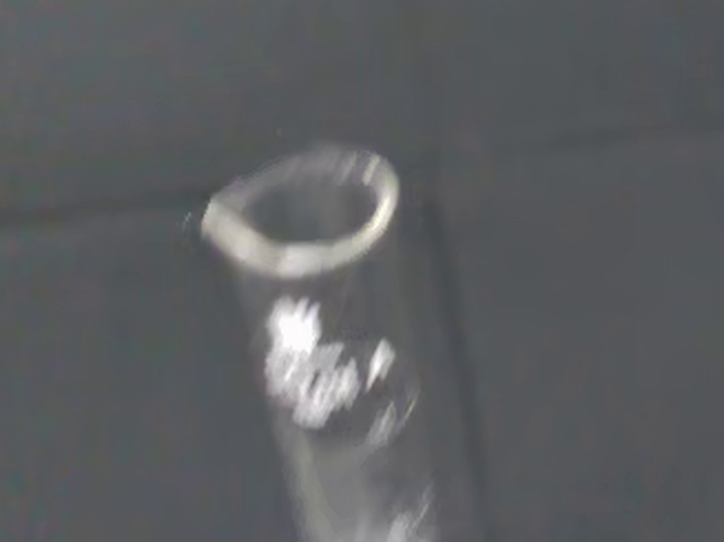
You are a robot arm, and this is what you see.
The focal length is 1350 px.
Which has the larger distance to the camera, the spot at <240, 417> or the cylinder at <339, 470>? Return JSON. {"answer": "spot at <240, 417>"}
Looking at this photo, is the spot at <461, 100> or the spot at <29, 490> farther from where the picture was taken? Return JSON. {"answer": "spot at <461, 100>"}
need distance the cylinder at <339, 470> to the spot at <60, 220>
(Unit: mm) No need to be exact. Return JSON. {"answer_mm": 338}
